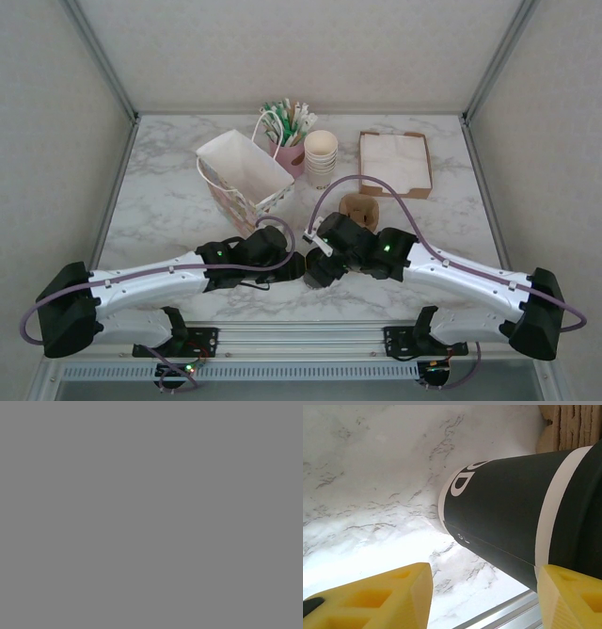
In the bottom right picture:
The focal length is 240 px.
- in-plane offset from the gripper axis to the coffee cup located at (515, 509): right by 1.3 centimeters, then up by 1.8 centimeters
